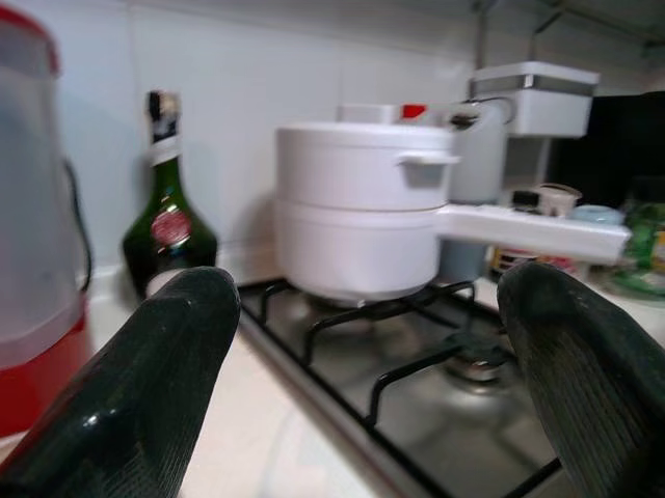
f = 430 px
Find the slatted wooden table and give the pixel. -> not found
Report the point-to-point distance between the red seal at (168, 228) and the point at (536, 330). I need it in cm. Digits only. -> 40.6
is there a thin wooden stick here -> no
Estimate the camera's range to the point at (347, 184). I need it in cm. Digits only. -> 38.8
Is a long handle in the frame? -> yes
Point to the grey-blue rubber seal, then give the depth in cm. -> not in frame
